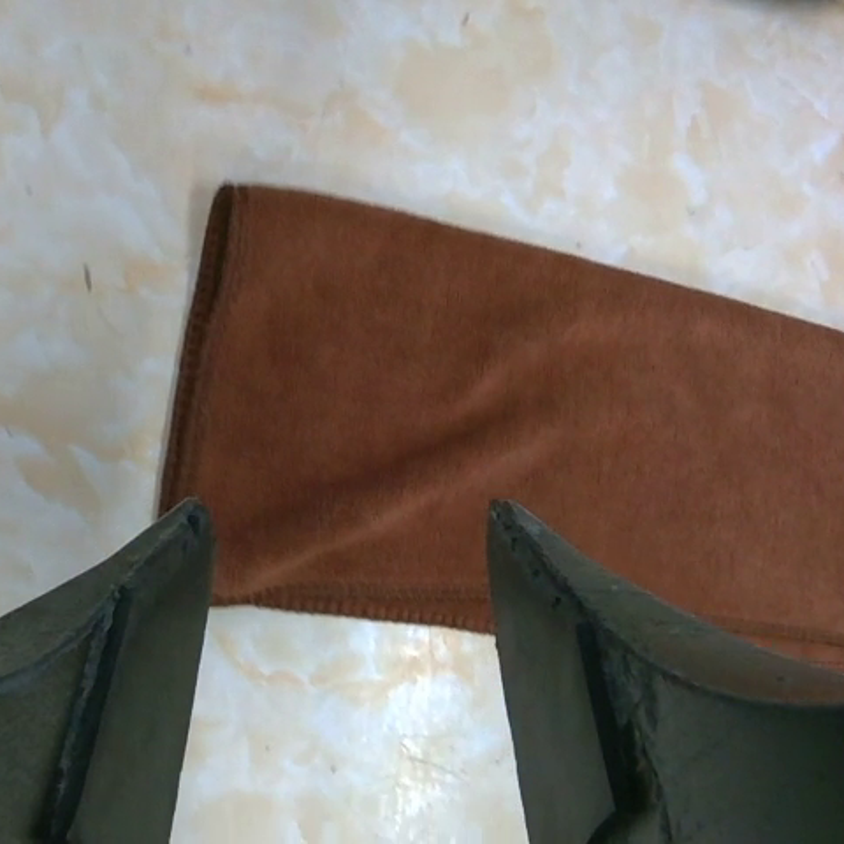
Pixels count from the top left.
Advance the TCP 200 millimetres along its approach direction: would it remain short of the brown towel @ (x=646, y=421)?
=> No.
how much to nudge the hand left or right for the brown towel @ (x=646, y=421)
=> Maybe 121 millimetres right.
